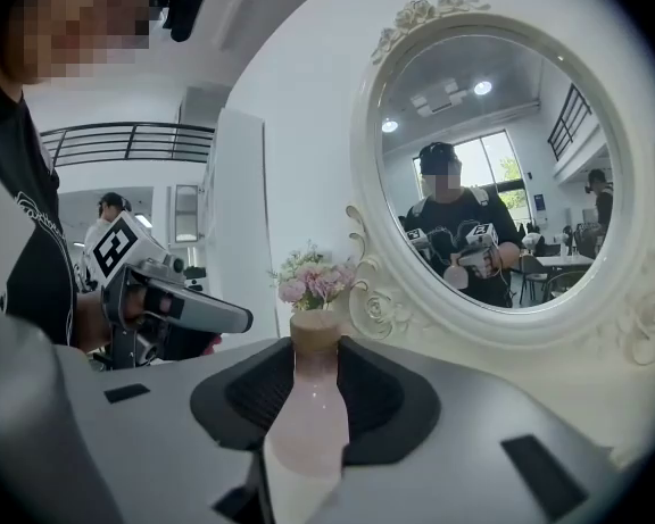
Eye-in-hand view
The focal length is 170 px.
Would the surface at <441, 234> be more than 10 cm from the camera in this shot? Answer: Yes.
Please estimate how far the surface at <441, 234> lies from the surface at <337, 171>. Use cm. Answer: Around 31.5 cm.
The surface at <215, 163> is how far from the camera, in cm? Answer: Around 62.0 cm.
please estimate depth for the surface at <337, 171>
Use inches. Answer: Around 17.3 in.
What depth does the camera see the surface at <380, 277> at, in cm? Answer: Around 34.7 cm.
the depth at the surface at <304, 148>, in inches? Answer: Around 21.0 in.
